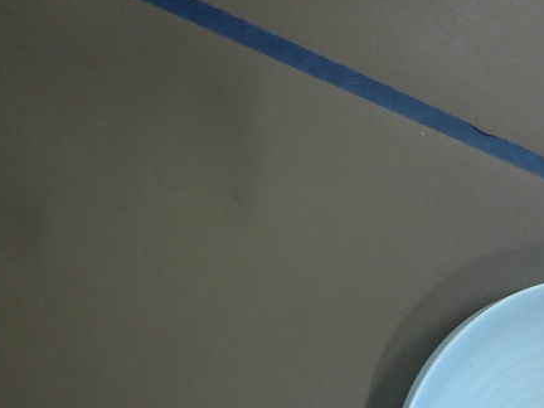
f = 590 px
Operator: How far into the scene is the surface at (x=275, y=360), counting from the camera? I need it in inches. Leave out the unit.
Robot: 10.4
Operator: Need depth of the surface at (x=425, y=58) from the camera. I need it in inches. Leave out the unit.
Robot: 10.7
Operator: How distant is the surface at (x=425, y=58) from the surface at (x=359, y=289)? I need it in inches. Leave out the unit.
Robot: 4.4
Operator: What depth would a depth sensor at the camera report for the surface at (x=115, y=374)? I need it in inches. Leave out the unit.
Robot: 9.8
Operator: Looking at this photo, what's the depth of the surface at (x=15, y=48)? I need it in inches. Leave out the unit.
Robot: 9.3
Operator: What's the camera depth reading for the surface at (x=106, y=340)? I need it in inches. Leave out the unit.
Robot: 9.8
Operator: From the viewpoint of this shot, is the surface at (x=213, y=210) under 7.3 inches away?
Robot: No.
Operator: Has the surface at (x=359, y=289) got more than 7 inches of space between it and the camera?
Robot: Yes.
